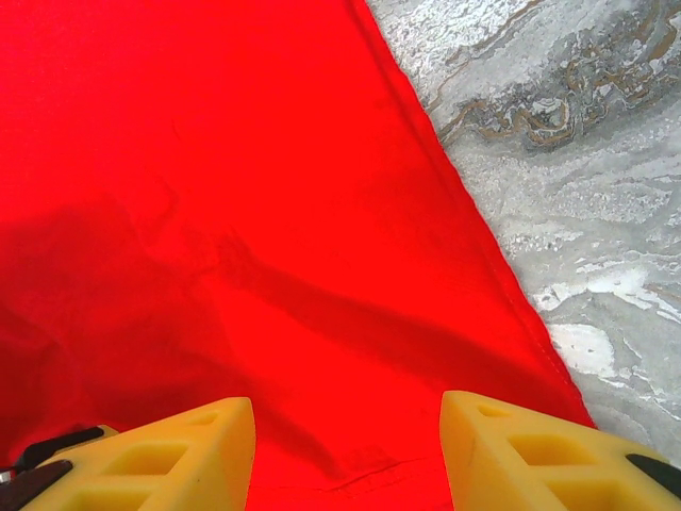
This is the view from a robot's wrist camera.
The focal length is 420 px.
depth reading for pixel (88,418): 251mm
pixel (223,386) or pixel (526,254) in front: pixel (526,254)
line length pixel (88,418) to pixel (526,254): 265mm
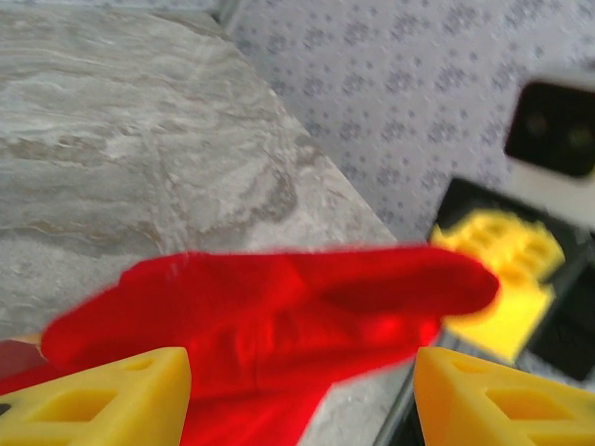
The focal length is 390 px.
depth reading for pixel (16,115): 408mm
pixel (542,127) or pixel (474,97) in front: pixel (542,127)
line length pixel (16,115) to pixel (474,97): 625mm
